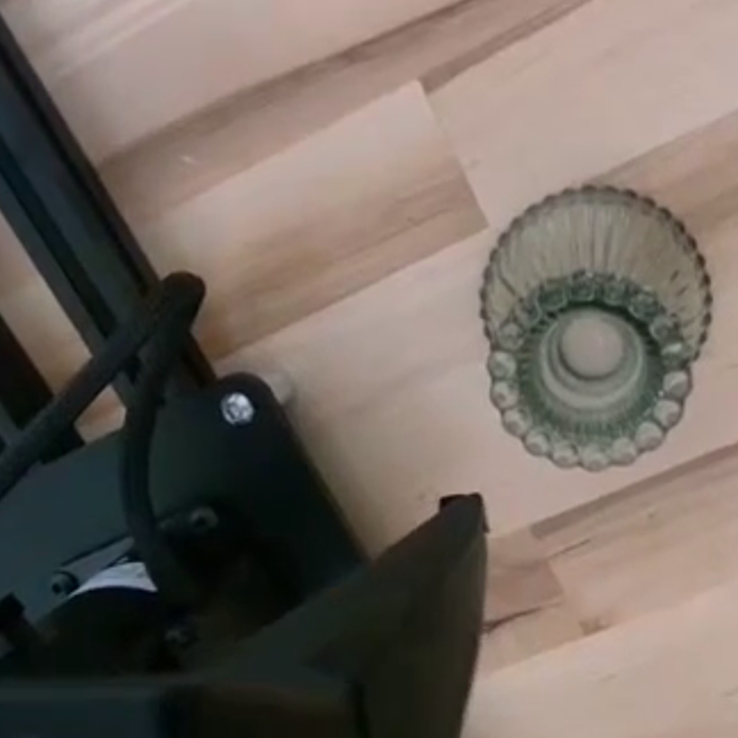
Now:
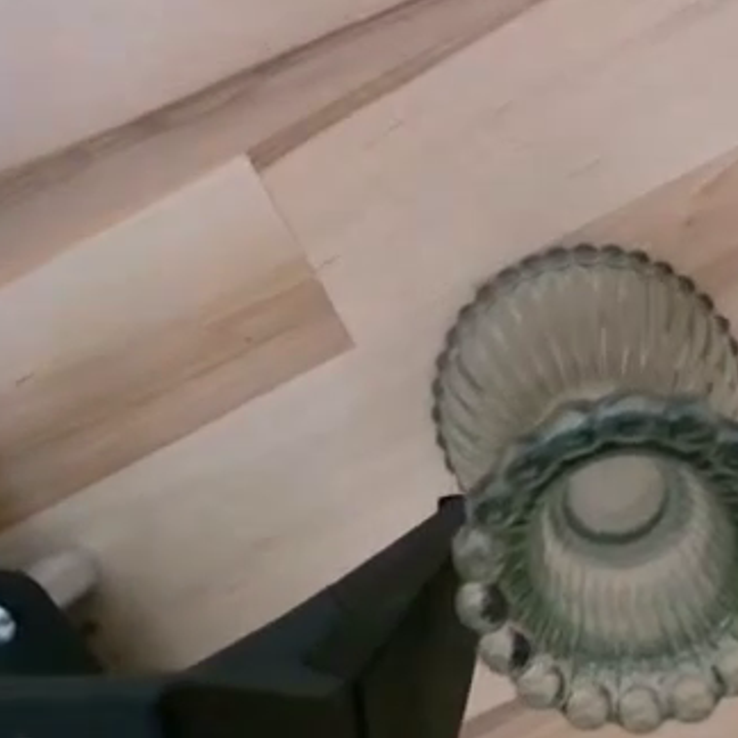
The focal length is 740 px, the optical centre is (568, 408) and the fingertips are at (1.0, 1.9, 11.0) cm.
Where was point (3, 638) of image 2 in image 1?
[244, 419]
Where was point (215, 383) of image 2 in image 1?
[385, 251]
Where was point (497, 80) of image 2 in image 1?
[608, 29]
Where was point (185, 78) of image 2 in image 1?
[379, 19]
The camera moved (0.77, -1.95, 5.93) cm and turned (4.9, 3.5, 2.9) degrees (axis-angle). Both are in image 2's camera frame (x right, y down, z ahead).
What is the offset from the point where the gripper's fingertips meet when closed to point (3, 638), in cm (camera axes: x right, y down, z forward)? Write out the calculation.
Same point in image 1: (244, 419)
Lens distortion: small
Corrected for the turn = (244, 419) rotated by (-4.9, -3.5, -2.9) degrees = (189, 502)
Parallax in x = 189 - 3 = 186 px
Pixels from centre = 189 - 568 = -379 px
Depth = (focal length * move right - pixels from centre * move ahead) / parallax = (740 * 0.77 - (-379) * 5.93) / 186 = (569.8 - (-2247.47)) / 186 = 2817.27 / 186 = 15.1 cm
Right of the camera ≈ -11.7 cm
Down from the camera ≈ 4.8 cm
From the fingertips = (right, down, depth) - fingertips = (-11.7, 4.8, 15.1) - (1.0, 1.9, 11.0) = (-12.7, 2.9, 4.1) cm
If I closed now, would that point be between the fingertips? no
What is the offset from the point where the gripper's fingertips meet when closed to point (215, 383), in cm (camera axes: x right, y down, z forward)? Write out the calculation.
Same point in image 1: (385, 251)
Lens distortion: small
Corrected for the turn = (385, 251) rotated by (-4.9, -3.5, -2.9) degrees = (333, 325)
Parallax in x = 333 - 215 = 118 px
Pixels from centre = 333 - 568 = -235 px
Depth = (focal length * move right - pixels from centre * move ahead) / parallax = (740 * 0.77 - (-235) * 5.93) / 118 = (569.8 - (-1393.55)) / 118 = 1963.35 / 118 = 16.6 cm
Right of the camera = (x - centre x) * depth / focal length = (215 - 568) * 16.6 / 740 = -7.9 cm
Down from the camera = (y - centre y) * depth / focal length = (383 - 408) * 16.6 / 740 = -0.6 cm
From the fingertips = (right, down, depth) - fingertips = (-7.9, -0.6, 16.6) - (1.0, 1.9, 11.0) = (-8.9, -2.5, 5.6) cm
If I closed now, would that point be between the fingertips? no
